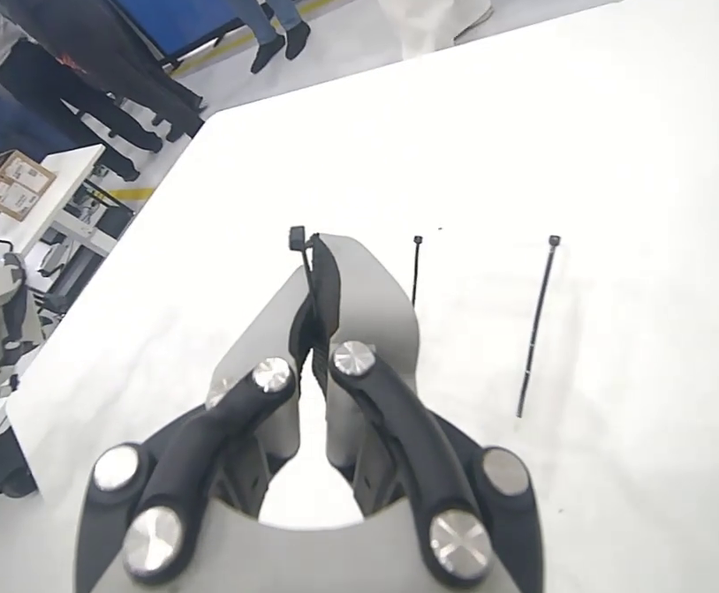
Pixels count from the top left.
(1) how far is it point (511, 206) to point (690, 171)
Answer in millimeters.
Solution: Roughly 96 mm.
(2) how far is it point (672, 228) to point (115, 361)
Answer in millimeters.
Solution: Roughly 548 mm.
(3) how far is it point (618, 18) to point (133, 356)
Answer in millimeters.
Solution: Roughly 572 mm.
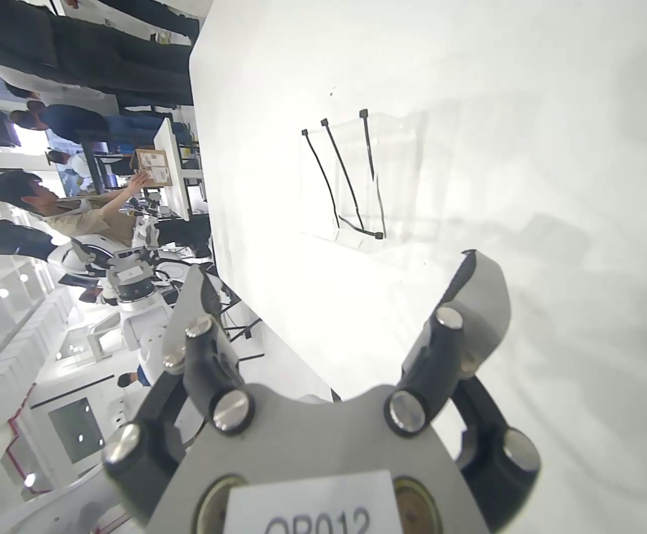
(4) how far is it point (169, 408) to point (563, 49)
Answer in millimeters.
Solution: Roughly 217 mm.
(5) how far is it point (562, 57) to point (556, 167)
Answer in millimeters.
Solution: Roughly 49 mm.
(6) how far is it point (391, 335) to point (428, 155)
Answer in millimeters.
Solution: Roughly 163 mm.
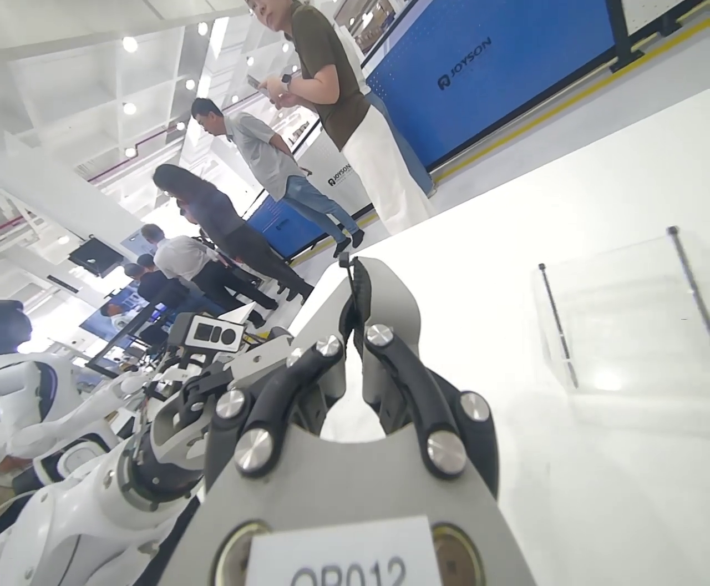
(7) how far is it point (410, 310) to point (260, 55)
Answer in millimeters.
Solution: Roughly 6007 mm.
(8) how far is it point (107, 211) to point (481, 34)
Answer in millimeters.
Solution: Roughly 4126 mm.
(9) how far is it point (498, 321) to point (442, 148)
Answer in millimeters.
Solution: Roughly 2265 mm.
